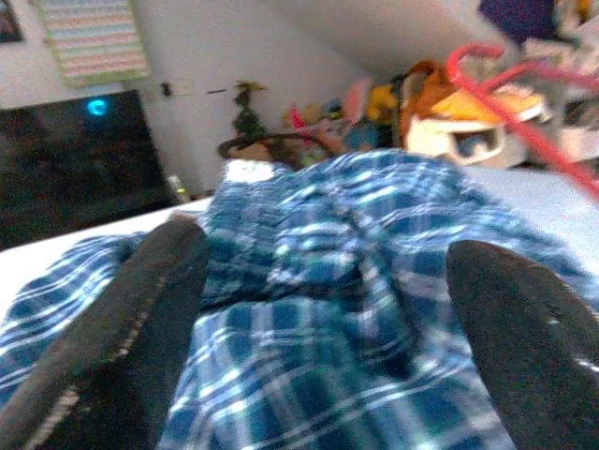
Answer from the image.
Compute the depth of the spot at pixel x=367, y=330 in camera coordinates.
Around 163 mm.
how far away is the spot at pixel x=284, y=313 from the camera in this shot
Around 168 mm.
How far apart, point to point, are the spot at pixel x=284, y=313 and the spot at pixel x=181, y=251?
Around 94 mm.
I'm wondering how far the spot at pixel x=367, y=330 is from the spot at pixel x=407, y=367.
Around 22 mm.
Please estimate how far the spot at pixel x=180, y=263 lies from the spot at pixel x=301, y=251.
Around 133 mm.
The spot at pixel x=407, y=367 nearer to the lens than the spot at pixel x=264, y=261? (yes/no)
Yes.
